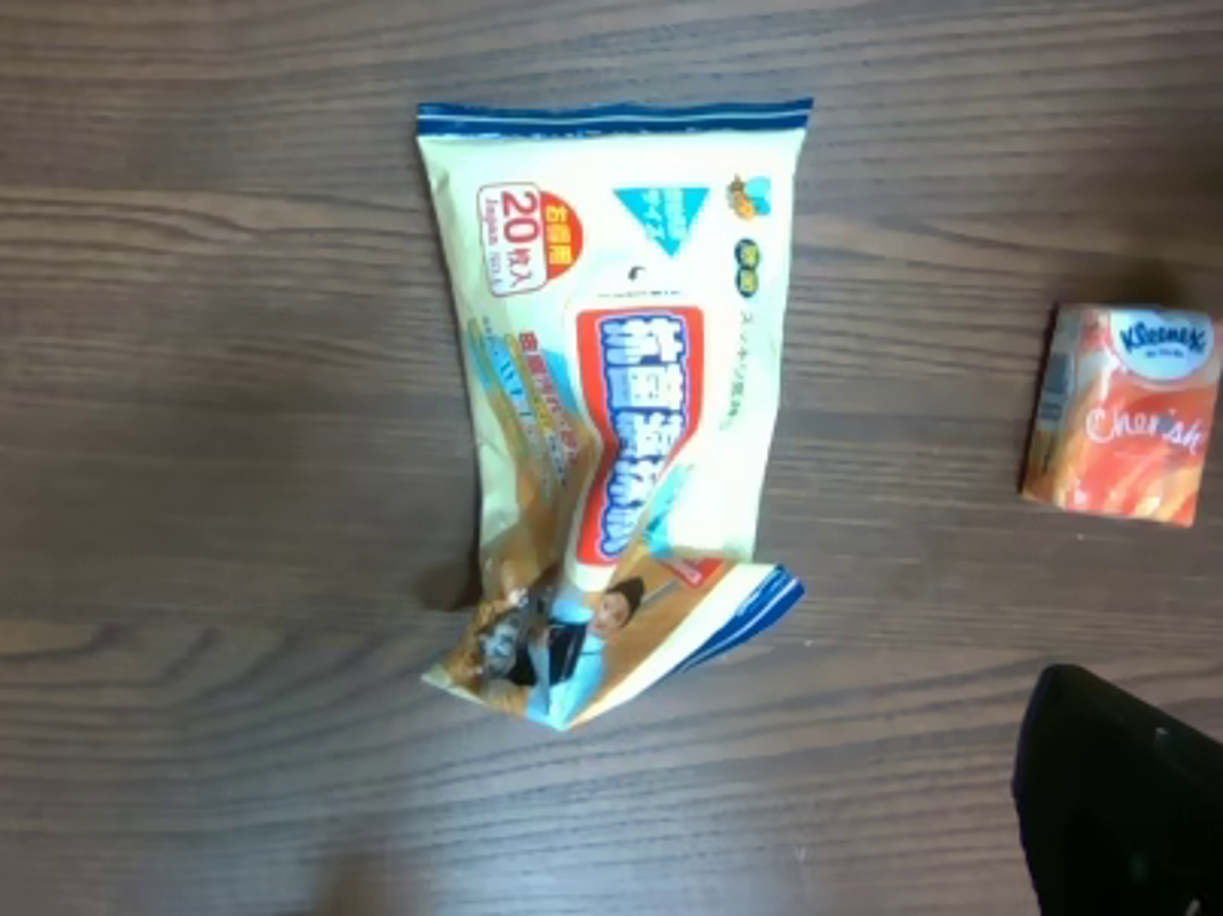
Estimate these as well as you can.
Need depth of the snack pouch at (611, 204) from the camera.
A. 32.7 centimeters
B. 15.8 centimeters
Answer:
A
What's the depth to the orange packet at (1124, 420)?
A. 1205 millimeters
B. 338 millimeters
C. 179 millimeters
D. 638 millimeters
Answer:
B
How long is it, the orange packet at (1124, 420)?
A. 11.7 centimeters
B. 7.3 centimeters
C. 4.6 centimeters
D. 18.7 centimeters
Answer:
B
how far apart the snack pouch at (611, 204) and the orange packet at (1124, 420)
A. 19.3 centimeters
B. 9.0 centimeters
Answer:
A
